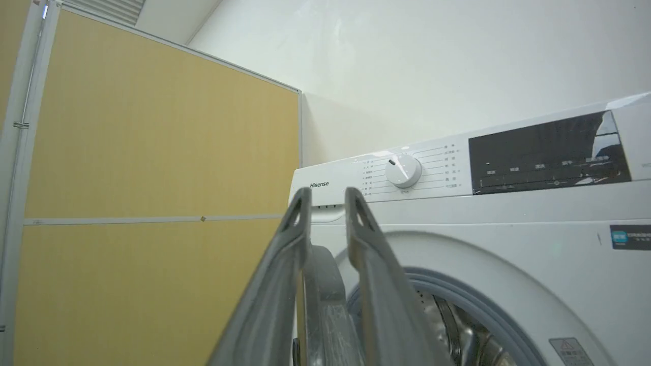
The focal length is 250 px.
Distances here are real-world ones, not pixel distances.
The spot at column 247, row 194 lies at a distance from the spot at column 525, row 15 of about 111.5 cm.
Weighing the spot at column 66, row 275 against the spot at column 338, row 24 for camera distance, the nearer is the spot at column 66, row 275.
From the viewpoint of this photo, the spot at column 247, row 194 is 105.5 cm away.
